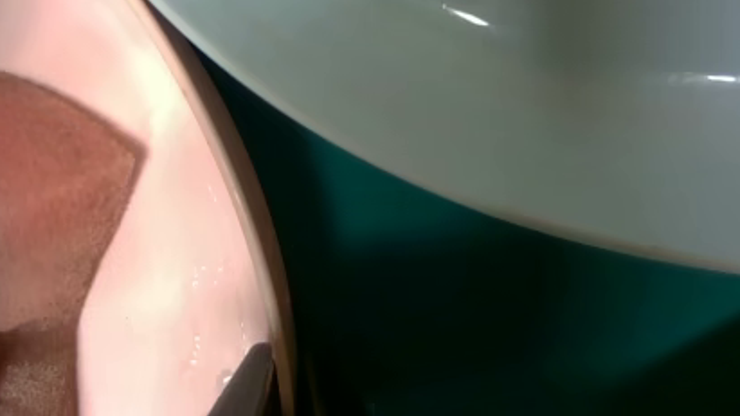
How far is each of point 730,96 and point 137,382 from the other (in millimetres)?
104

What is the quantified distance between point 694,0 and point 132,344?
0.338ft

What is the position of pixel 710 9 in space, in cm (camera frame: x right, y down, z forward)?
(4.0, -2.4, 7.3)

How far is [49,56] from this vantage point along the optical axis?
0.317 feet

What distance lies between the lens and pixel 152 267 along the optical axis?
0.102 metres

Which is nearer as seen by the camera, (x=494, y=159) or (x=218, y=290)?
(x=494, y=159)

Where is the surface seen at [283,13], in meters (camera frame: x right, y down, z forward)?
(-0.012, -0.027, 0.079)

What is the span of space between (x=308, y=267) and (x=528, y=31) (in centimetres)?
5.0

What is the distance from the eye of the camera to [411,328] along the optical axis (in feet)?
0.323

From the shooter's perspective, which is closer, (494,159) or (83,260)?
(494,159)

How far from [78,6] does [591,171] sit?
0.084m

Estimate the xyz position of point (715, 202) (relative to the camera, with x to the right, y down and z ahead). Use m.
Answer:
(0.040, -0.001, 0.075)

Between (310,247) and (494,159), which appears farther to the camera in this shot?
(310,247)

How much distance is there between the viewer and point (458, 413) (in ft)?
0.330

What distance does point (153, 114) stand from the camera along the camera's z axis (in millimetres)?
94

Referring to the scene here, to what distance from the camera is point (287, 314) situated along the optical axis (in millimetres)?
94

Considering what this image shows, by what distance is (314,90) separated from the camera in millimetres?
80

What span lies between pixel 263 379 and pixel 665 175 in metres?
0.057

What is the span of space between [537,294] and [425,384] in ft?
0.079

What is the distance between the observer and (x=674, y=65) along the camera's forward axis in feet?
0.248

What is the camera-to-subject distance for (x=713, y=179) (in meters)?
0.074
